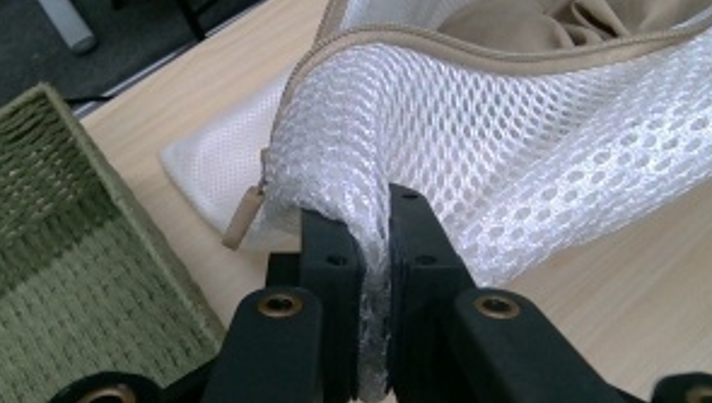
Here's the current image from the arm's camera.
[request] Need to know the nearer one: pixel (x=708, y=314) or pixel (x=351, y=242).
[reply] pixel (x=351, y=242)
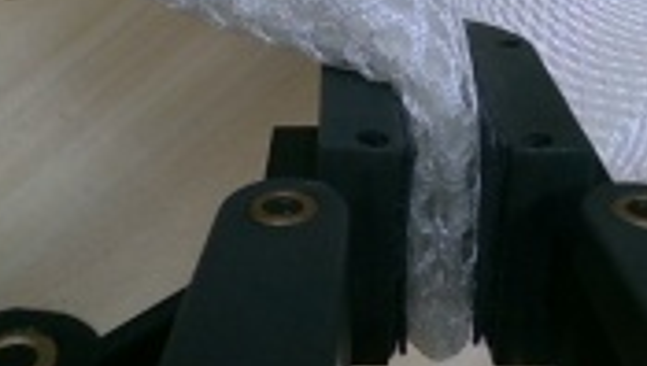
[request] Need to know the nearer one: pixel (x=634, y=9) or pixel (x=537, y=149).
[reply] pixel (x=537, y=149)
